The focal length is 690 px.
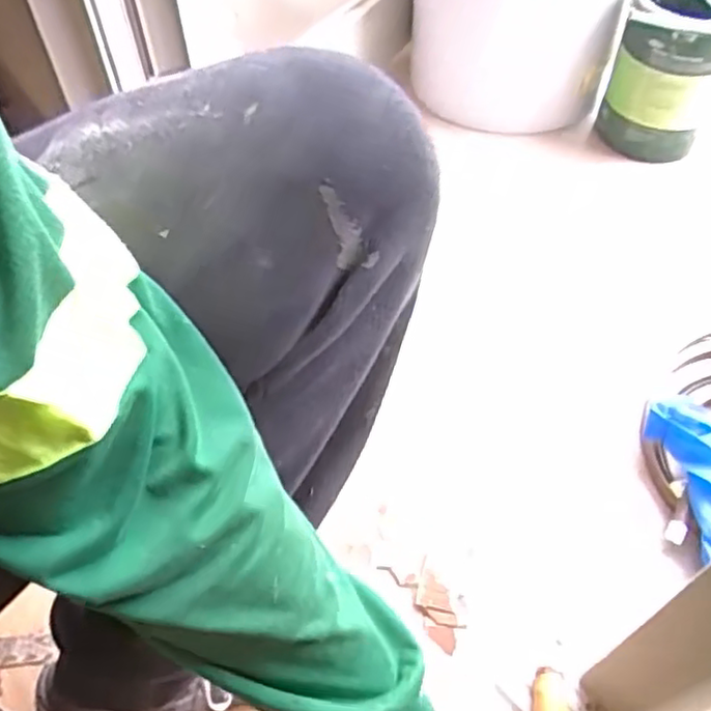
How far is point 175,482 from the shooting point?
0.962ft

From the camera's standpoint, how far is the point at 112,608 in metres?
0.30

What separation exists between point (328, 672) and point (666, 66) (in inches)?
34.03

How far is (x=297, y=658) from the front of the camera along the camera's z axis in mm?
349

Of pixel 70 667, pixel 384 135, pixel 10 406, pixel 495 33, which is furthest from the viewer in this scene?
pixel 495 33

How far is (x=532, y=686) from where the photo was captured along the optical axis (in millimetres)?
551

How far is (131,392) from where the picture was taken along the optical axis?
0.26 m

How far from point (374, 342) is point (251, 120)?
0.13m

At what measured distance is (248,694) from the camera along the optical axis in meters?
0.35

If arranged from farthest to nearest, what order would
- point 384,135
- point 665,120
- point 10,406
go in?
1. point 665,120
2. point 384,135
3. point 10,406

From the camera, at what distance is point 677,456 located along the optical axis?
2.290ft

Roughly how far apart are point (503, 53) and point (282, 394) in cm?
99.2

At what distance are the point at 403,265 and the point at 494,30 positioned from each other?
91.8 cm

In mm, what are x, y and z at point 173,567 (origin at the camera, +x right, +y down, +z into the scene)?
(-77, 90, 292)

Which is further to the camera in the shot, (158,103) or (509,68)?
(509,68)

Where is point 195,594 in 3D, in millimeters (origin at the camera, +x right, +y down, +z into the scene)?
(-71, 106, 305)

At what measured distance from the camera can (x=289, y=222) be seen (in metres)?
0.30

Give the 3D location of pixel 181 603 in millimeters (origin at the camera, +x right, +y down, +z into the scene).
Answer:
(-77, 110, 305)

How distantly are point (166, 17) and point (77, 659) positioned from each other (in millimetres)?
671

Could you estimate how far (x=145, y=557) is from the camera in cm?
28.6

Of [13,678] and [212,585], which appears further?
[13,678]

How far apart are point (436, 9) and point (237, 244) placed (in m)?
1.00

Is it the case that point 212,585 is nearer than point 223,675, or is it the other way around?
point 212,585
